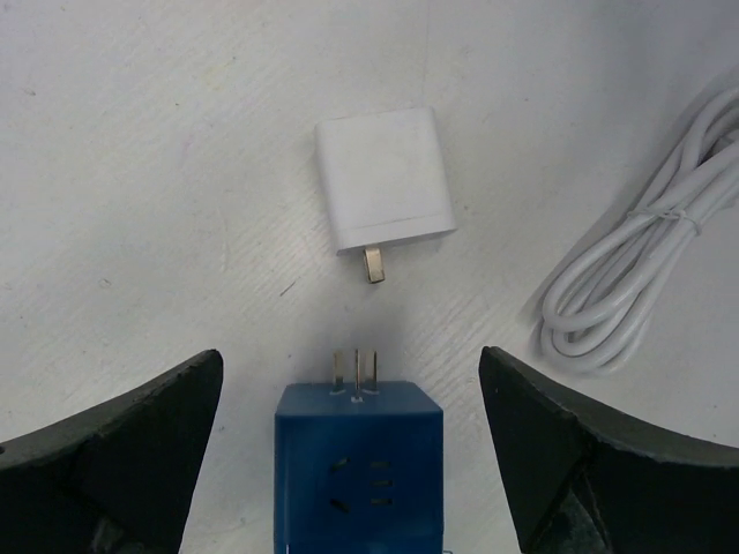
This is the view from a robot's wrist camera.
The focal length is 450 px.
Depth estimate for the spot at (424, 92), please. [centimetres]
22.6 cm
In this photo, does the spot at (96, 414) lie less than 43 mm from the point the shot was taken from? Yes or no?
no
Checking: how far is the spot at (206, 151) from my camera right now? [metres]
0.212 m
